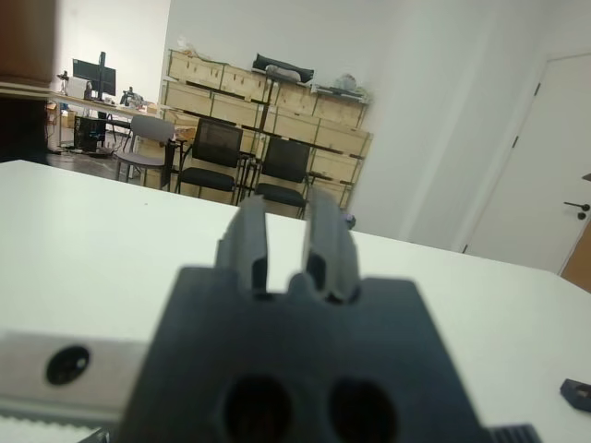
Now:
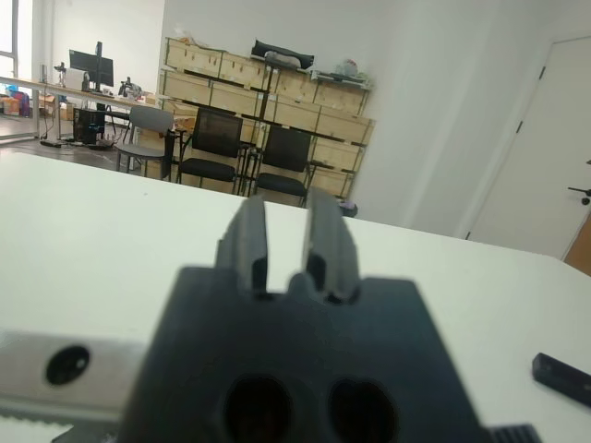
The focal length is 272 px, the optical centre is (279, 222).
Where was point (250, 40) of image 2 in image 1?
[252, 54]
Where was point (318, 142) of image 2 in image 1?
[317, 154]
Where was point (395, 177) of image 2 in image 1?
[393, 189]
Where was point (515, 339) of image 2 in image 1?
[514, 355]
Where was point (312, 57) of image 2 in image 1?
[312, 71]
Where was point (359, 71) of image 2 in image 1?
[358, 85]
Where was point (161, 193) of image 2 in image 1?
[159, 201]
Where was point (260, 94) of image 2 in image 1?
[261, 106]
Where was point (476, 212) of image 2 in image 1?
[474, 225]
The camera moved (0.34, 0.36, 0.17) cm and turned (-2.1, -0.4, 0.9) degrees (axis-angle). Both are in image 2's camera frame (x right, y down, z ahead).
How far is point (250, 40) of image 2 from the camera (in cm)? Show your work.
Same point in image 1: (252, 54)
Lens distortion: small
Without the rotation = (252, 54) rotated by (2.1, 0.4, -0.9) degrees = (251, 40)
Disparity in x = 251 - 250 = 1 px, too small to triangulate
Depth by eye ~ 273.8 cm
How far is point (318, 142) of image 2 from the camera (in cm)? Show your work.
Same point in image 1: (317, 154)
Lens distortion: small
Without the rotation = (317, 154) rotated by (2.1, 0.4, -0.9) degrees = (318, 143)
Disparity in y = 143 - 142 = 1 px, too small to triangulate
Depth by eye ~ 275.9 cm
